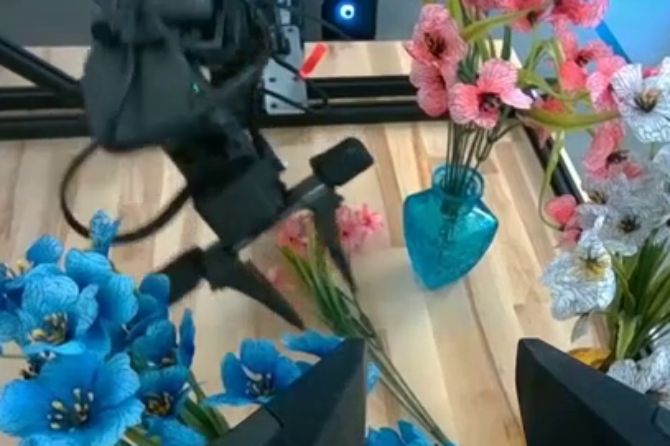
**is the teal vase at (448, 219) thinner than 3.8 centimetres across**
No

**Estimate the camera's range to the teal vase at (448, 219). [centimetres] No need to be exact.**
Looks like 47 centimetres.

